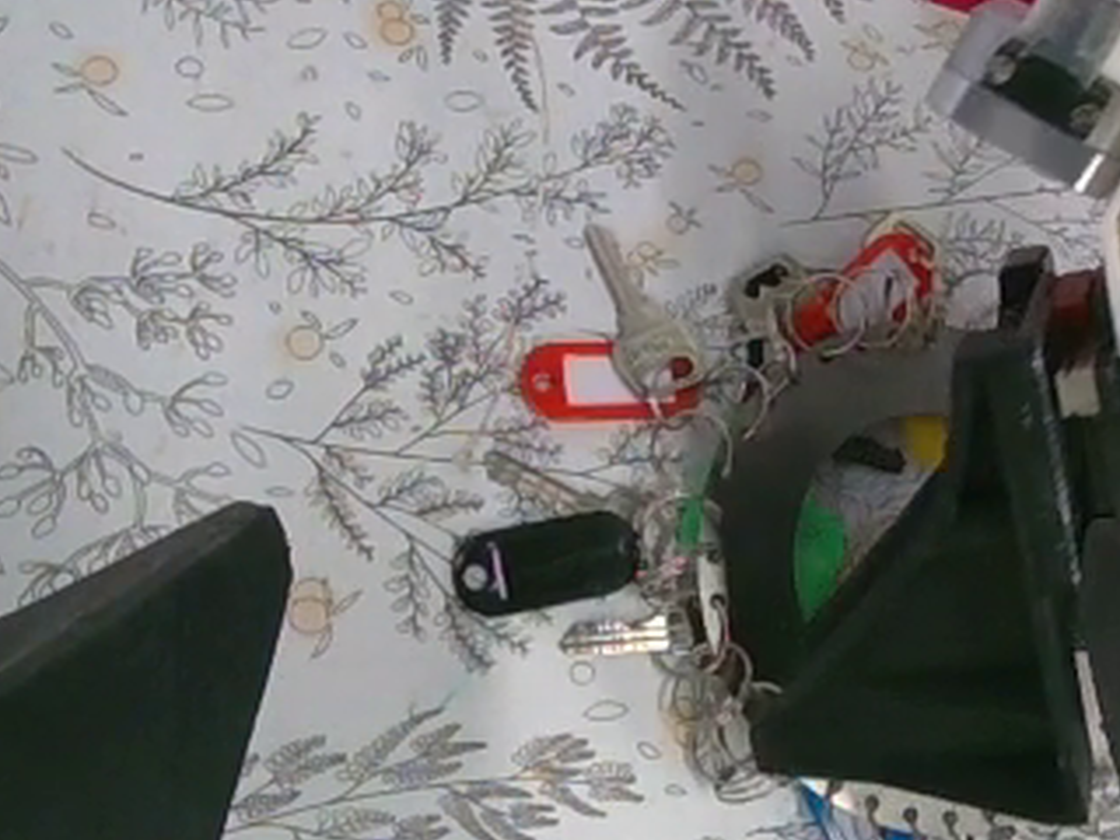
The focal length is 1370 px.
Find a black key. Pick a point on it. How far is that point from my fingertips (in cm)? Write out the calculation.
Where the fingertips would meet: at (677, 549), depth ≈ 14.9 cm
Black key: at (530, 568), depth ≈ 34.6 cm
Ahead = object depth - fingertip depth = 34.6 - 14.9 = 19.7 cm
Right of the fingertips ≈ -4.2 cm
Down from the fingertips ≈ 3.0 cm
Straight-line distance = sqrt(ahead^2 + right^2 + down^2) = sqrt(19.7^2 + (-4.2)^2 + 3.0^2) = 20.4 cm
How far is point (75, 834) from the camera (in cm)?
10.2
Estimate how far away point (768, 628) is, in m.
0.354
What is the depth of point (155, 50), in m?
0.358
